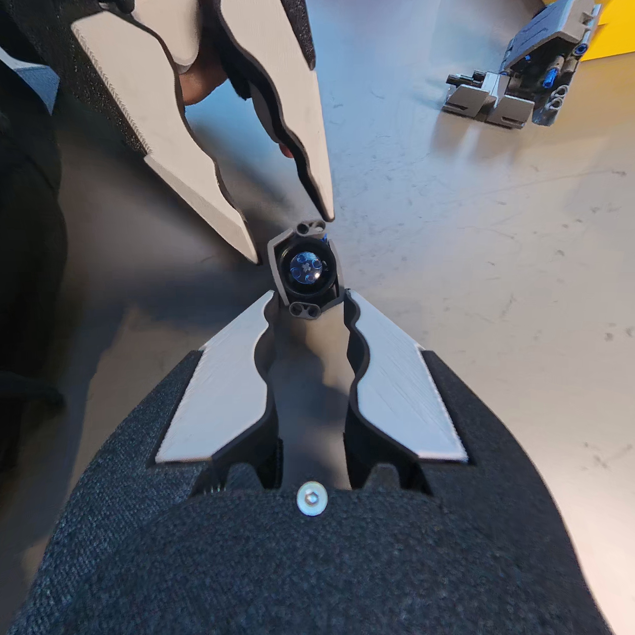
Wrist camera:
<question>What's the camera depth reading for the spot at pixel column 146, row 54? Reply in plain English.</question>
<answer>That's 10.1 cm.</answer>
<question>How far off is the grey brick assembly near column 521, row 79 from the spot at pixel column 65, row 170? Reply in plain English.</question>
<answer>That's roughly 32.7 cm.</answer>
<question>I want to know how far the grey-and-black wheel housing near column 306, row 270 is from the camera. Reply in plain English.</question>
<answer>It's roughly 13.8 cm from the lens.</answer>
<question>Would you say the grey brick assembly near column 521, row 79 lies more than 40 cm from where the camera is? True or false?</question>
<answer>false</answer>
<question>I'm trying to figure out if the spot at pixel column 456, row 146 or the bench near column 485, row 275 is closer to the camera. Which? Reply in plain English.</question>
<answer>The closer one is the bench near column 485, row 275.</answer>
<question>What's the camera depth reading for the spot at pixel column 550, row 390? Reply in plain English.</question>
<answer>About 15.1 cm.</answer>
<question>I need to know if the spot at pixel column 255, row 68 is closer than 5 cm to the camera. True or false?</question>
<answer>false</answer>
